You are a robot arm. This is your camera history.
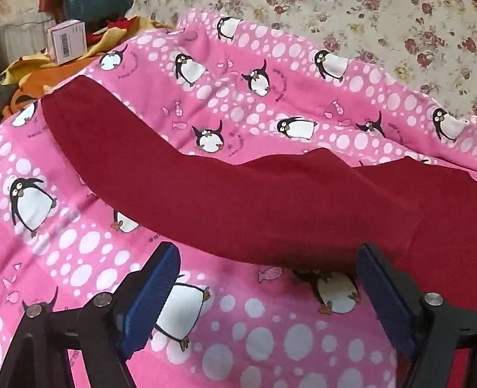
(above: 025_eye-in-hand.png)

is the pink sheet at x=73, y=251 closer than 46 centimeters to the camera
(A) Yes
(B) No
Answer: (A)
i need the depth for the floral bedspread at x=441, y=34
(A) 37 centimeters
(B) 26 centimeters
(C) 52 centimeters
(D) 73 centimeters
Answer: (B)
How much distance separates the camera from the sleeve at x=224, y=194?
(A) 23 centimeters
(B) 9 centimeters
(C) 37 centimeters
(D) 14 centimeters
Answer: (A)
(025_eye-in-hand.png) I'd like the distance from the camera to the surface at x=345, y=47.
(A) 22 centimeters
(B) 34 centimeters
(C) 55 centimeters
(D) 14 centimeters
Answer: (B)
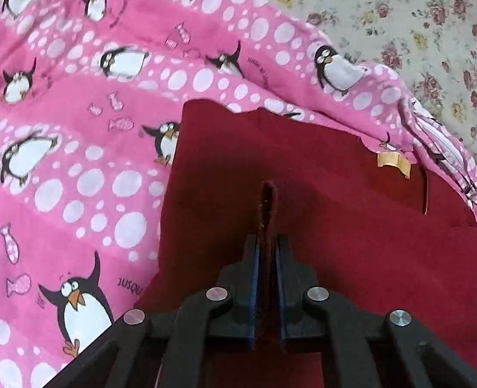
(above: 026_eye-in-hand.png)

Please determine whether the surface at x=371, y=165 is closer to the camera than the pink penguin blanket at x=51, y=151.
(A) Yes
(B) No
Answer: (B)
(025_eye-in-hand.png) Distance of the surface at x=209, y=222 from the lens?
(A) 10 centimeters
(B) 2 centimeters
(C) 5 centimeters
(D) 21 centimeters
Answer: (D)
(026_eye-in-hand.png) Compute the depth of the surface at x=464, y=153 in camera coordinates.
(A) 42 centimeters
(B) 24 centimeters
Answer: (B)
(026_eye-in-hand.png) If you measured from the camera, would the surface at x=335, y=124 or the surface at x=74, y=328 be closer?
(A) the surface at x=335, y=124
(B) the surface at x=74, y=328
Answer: (B)
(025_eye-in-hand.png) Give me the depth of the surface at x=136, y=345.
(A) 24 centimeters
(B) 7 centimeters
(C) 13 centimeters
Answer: (B)
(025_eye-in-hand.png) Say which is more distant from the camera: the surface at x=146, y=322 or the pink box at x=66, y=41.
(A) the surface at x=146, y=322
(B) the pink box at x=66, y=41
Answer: (B)
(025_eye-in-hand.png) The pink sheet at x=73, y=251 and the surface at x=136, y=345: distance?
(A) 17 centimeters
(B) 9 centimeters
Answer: (A)
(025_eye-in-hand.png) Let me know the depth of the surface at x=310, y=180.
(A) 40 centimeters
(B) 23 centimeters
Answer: (B)
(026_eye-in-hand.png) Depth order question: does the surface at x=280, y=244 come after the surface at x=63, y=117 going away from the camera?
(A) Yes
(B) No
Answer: (B)
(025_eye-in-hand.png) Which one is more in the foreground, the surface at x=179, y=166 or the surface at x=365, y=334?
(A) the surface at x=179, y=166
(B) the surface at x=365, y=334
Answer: (B)
